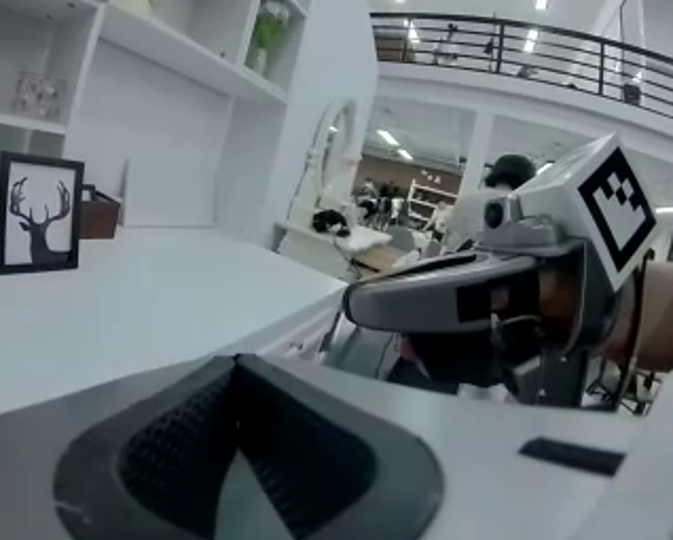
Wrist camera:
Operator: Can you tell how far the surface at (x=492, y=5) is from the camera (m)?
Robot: Depth: 3.690 m.
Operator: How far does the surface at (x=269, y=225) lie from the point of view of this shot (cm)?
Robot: It's about 163.6 cm away.
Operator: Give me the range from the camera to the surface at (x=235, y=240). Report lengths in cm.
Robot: I'd say 106.8 cm.
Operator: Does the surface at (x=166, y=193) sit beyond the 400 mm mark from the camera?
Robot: Yes.
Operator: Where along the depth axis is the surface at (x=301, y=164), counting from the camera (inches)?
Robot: Around 67.3 in.
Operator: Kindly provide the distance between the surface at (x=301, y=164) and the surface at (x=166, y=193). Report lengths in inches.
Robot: Best guess: 37.7 in.
